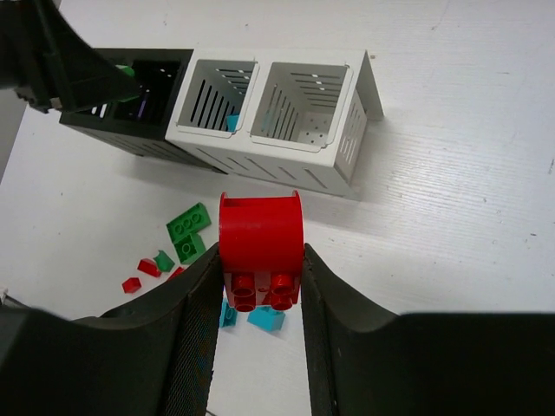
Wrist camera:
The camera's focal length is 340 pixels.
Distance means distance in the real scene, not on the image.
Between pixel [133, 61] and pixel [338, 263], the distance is 33.8cm.
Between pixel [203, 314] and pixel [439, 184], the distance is 33.5cm.
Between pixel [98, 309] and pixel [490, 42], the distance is 63.7cm.
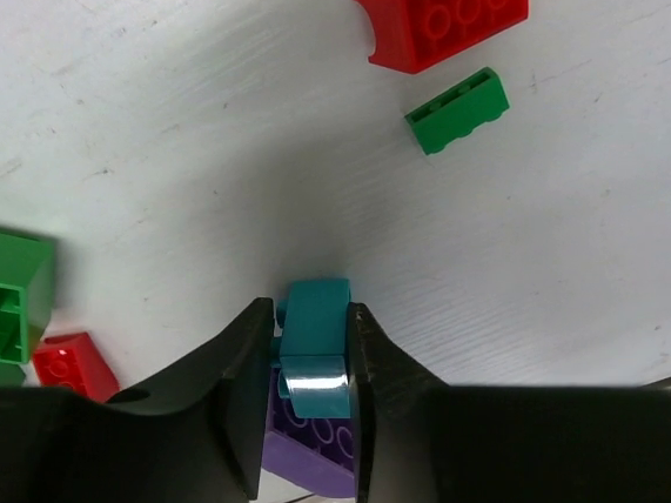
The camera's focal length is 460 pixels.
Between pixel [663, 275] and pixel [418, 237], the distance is 9.8cm.
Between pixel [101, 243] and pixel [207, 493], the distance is 9.3cm.
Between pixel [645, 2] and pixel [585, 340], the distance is 12.5cm.
